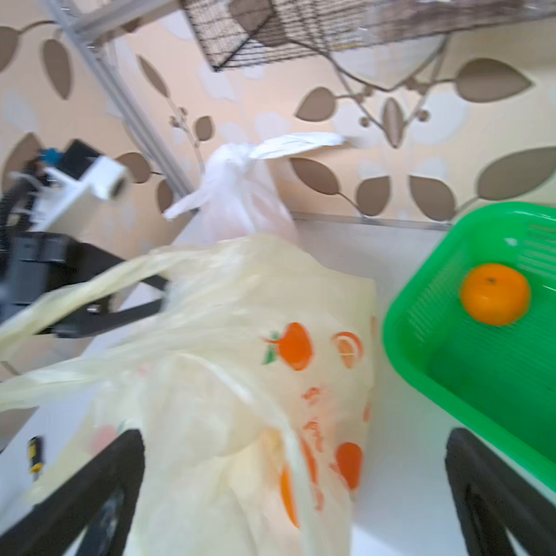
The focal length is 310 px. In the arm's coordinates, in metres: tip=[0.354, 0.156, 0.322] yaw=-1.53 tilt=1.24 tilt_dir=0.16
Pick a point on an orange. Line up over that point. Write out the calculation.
Orange: pixel (495, 292)
Spot straight below the gripper: (399, 547)
Offset right in the picture ≈ 0.169 m
Offset up in the picture ≈ 0.219 m
Picture right, in the arm's axes = (cos(yaw), sin(yaw)) = (cos(-1.53), sin(-1.53)) = (0.041, -0.999)
Picture up, in the arm's axes = (-sin(yaw), cos(yaw)) = (0.999, 0.041)
Move = offset right × picture right + offset up × picture up = 0.169 × (0.041, -0.999) + 0.219 × (0.999, 0.041) = (0.226, -0.160) m
New position = tip + move = (0.354, 0.156) + (0.226, -0.160) = (0.580, -0.004) m
Length of the move = √(0.226² + (-0.160)²) = 0.277 m
Already lined up (within 0.02 m)? 0.277 ≥ 0.02, so no
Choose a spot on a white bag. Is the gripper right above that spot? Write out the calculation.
White bag: pixel (244, 209)
Spot straight below the gripper: (399, 547)
Offset right in the picture ≈ -0.126 m
Offset up in the picture ≈ 0.353 m
Picture right, in the arm's axes = (cos(yaw), sin(yaw)) = (cos(-1.53), sin(-1.53)) = (0.041, -0.999)
Picture up, in the arm's axes = (-sin(yaw), cos(yaw)) = (0.999, 0.041)
Move = offset right × picture right + offset up × picture up = -0.126 × (0.041, -0.999) + 0.353 × (0.999, 0.041) = (0.347, 0.140) m
New position = tip + move = (0.354, 0.156) + (0.347, 0.140) = (0.701, 0.296) m
Length of the move = √(0.347² + 0.140²) = 0.374 m
Lined up (within 0.02 m)? 0.374 ≥ 0.02, so no
